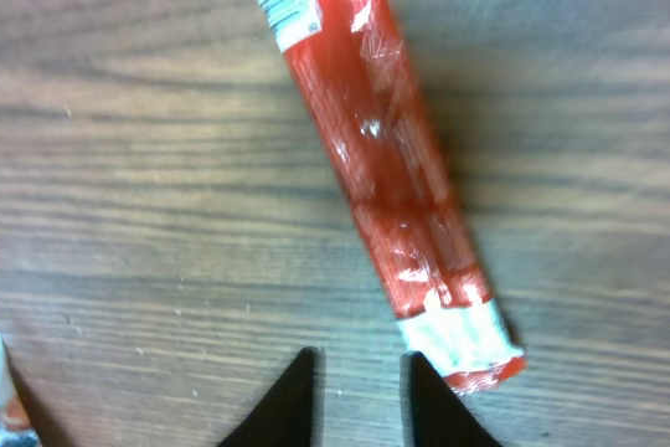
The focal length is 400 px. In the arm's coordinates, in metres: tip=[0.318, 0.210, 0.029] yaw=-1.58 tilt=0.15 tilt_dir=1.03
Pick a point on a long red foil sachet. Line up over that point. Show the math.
Long red foil sachet: pixel (338, 35)
Where the gripper would land: (381, 292)
Gap right in the picture ≈ -0.012 m
Gap up in the picture ≈ 0.075 m
Picture right, in the arm's axes = (cos(yaw), sin(yaw)) = (cos(-1.58), sin(-1.58)) = (-0.009, -1.000)
Picture up, in the arm's axes = (-sin(yaw), cos(yaw)) = (1.000, -0.009)
Move = gap right · picture right + gap up · picture up = -0.012 · (-0.009, -1.000) + 0.075 · (1.000, -0.009) = (0.075, 0.011) m
New position = tip + move = (0.318, 0.210) + (0.075, 0.011) = (0.393, 0.221) m
Distance to move = √(0.075² + 0.011²) = 0.076 m
Lined up before moving (within 0.02 m)? 0.076 ≥ 0.02, so no
